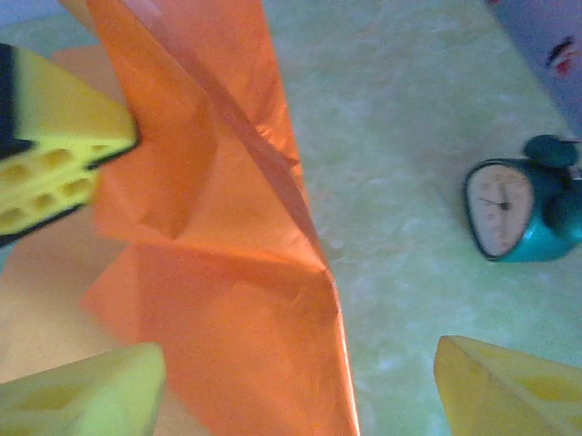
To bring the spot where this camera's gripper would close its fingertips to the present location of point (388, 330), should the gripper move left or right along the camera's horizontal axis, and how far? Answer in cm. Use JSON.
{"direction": "right", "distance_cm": 7.9}

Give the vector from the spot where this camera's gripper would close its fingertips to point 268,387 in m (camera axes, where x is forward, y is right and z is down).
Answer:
(0.185, -0.021, 0.097)

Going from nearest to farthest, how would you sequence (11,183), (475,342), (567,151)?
(475,342)
(11,183)
(567,151)

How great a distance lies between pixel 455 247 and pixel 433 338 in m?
0.085

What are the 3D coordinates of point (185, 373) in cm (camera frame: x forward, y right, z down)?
(28.7, -8.8, 12.7)

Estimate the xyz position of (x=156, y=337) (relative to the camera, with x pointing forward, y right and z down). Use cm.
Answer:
(29.6, -11.5, 10.0)

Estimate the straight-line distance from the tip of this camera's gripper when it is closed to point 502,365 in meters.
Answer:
0.047

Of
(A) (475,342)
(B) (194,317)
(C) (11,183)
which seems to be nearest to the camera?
(A) (475,342)

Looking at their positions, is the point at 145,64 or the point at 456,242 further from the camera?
the point at 456,242

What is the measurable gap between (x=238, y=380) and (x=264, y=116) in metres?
0.264

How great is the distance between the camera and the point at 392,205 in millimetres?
342

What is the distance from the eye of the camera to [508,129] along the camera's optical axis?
36.6cm

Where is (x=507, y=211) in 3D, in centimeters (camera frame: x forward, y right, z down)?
(27.8, 16.9, -0.6)

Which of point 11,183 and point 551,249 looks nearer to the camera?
point 11,183

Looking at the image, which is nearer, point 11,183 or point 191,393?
point 11,183

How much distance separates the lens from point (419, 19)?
17.06 inches

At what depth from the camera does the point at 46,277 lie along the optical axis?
330mm

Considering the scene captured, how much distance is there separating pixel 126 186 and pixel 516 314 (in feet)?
1.033

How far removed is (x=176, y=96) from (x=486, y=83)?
1.253ft

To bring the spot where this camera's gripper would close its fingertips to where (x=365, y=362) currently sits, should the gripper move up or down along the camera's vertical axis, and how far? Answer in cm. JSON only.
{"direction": "down", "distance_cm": 8.3}

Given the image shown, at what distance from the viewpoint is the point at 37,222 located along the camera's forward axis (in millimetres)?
133

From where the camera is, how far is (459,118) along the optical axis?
37.5cm

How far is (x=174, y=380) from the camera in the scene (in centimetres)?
28.7

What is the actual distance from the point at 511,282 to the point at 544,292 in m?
0.027

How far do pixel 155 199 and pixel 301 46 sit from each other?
0.357 metres

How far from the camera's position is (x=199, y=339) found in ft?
0.958

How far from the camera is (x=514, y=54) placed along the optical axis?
0.403 meters
